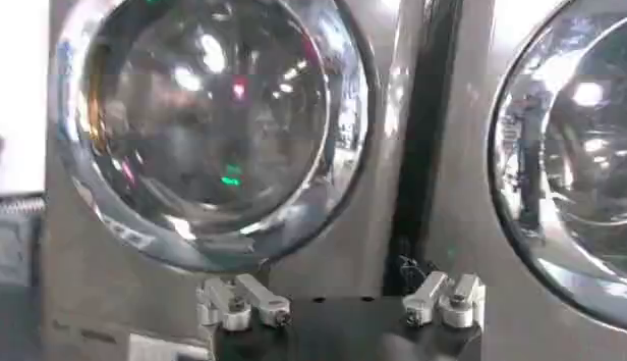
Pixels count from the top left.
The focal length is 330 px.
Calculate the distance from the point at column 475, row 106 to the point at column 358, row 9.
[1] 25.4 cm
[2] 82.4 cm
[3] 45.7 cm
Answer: 1
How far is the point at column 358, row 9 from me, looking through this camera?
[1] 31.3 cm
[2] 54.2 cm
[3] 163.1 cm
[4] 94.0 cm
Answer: 2
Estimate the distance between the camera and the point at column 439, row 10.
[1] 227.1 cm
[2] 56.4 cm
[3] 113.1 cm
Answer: 2
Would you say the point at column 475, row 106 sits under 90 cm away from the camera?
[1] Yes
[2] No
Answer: 1
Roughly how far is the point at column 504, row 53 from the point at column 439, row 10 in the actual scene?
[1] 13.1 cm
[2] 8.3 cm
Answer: 1
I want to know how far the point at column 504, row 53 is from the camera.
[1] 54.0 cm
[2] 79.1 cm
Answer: 1
